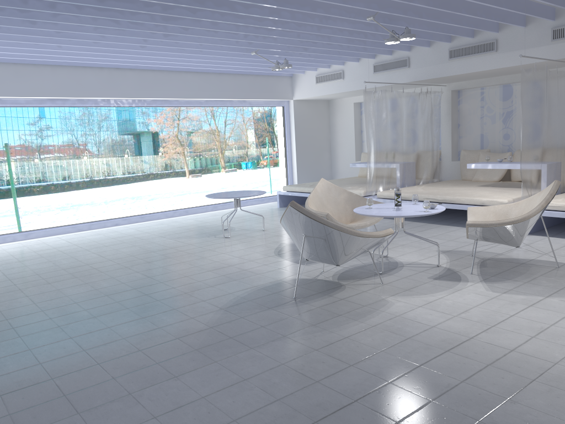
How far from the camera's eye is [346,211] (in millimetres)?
5570

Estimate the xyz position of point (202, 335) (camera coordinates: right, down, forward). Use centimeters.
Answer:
(-51, 80, 315)

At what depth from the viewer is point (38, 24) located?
16.1ft

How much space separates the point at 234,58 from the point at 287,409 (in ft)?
20.8

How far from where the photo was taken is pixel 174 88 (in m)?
8.15

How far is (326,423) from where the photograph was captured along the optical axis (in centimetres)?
211

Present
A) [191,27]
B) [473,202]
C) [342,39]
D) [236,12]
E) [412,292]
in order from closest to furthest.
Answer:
[412,292], [236,12], [191,27], [473,202], [342,39]

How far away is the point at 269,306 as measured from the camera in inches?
144

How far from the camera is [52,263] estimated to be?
545 centimetres

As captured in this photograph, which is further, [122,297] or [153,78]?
[153,78]

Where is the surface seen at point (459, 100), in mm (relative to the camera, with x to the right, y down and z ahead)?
(3002, -1882, 8282)

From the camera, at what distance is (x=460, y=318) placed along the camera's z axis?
3.20m

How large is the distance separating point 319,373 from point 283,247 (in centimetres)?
312

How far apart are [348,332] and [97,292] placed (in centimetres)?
234

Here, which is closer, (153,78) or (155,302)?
(155,302)

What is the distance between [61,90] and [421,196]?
5306 millimetres

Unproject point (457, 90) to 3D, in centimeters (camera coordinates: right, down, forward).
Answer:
(295, -205, 828)

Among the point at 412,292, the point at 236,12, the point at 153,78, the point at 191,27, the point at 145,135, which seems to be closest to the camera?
the point at 412,292

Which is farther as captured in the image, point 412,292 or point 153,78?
point 153,78

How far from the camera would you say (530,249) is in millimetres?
4905

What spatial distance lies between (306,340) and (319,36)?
179 inches

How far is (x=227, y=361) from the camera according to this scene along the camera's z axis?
276 cm

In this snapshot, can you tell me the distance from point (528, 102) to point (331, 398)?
14.8 ft
